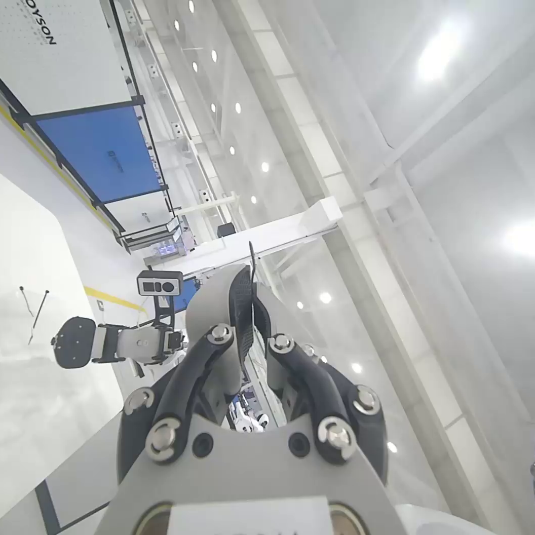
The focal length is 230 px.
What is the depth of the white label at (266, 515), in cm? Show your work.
Physical size ≈ 3.2 cm
Endpoints: (170, 515), (329, 515)
Apparent size = 329 - 170 = 159 px
Distance from the camera = focal length * physical size / apparent size = 230 * 3.2 / 159 = 4.6 cm
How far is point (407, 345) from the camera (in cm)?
277.0
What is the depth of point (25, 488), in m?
0.275
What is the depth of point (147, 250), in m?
4.601
